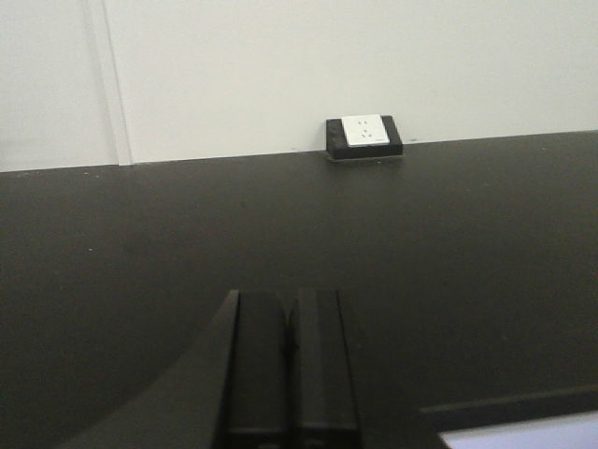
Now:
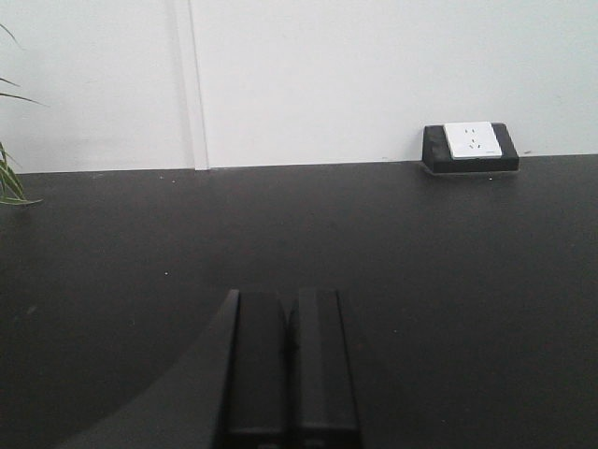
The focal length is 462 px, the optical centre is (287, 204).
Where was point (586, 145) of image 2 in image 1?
[459, 132]
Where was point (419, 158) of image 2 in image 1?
[323, 148]
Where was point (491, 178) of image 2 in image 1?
[380, 162]
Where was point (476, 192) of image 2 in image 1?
[365, 173]
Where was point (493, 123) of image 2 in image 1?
[382, 116]
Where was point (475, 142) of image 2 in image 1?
[366, 132]
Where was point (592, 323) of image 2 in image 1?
[430, 260]
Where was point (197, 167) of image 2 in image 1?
[121, 163]
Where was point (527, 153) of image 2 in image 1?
[412, 141]
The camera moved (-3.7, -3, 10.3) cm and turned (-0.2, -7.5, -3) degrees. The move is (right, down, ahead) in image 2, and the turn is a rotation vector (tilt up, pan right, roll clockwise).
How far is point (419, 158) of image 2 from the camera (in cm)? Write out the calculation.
Match in image 1: (323, 148)
Lens distortion: small
Without the rotation = (323, 148) rotated by (0.2, 7.5, 3) degrees = (388, 149)
Shift in x = 388 − 419 = -31 px
Pixels from centre = 388 − 287 = 101 px
Depth = (focal length × move right − pixels from centre × move ahead) / shift = (462 × (-3.7) − 101 × 10.3) / (-31) = (-1709.4 − 1040.3) / (-31) = -2749.7 / (-31) = 88.7 cm
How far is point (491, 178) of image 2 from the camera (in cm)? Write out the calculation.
Match in image 1: (380, 162)
Lens distortion: small
Without the rotation = (380, 162) rotated by (0.2, 7.5, 3) degrees = (447, 166)
Shift in x = 447 − 491 = -44 px
Pixels from centre = 447 − 287 = 160 px
Depth = (focal length × move right − pixels from centre × move ahead) / shift = (462 × (-3.7) − 160 × 10.3) / (-44) = (-1709.4 − 1648) / (-44) = -3357.4 / (-44) = 76.3 cm
